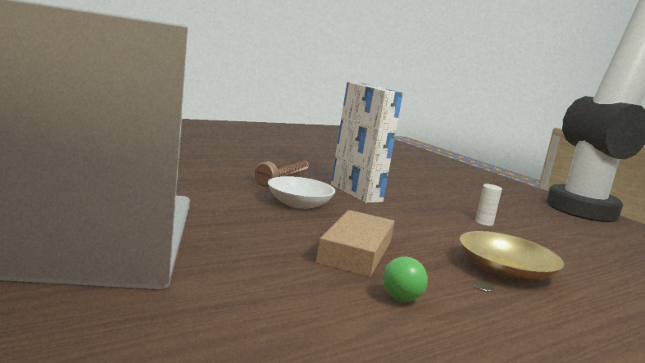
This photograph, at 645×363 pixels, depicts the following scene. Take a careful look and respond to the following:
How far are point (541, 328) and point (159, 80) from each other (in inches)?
16.08

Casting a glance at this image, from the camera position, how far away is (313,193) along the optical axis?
0.796 meters

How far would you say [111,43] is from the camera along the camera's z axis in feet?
1.265

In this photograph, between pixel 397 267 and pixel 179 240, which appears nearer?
pixel 397 267

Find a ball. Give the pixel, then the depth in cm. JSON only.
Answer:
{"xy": [405, 279], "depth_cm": 49.2}

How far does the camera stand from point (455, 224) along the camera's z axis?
2.566ft

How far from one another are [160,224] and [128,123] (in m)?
0.088

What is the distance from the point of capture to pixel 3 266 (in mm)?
435

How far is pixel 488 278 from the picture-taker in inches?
23.73

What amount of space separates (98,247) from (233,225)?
21.8 cm

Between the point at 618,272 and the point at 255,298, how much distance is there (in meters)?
0.492

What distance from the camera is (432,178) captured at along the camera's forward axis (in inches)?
42.01

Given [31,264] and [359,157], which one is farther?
[359,157]

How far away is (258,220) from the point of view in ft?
2.223

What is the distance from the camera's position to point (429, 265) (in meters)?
0.612

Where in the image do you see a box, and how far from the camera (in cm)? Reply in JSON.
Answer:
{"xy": [365, 141], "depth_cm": 81.9}

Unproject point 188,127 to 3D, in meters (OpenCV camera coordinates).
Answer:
(-0.304, -0.123, 1.205)

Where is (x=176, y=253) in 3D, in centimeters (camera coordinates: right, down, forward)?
(-14.5, 7.2, 52.7)

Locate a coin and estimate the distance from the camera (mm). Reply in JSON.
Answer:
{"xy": [483, 286], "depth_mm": 573}

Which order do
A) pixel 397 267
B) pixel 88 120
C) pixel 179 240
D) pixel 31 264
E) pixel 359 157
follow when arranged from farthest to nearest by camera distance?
pixel 359 157 → pixel 179 240 → pixel 397 267 → pixel 31 264 → pixel 88 120
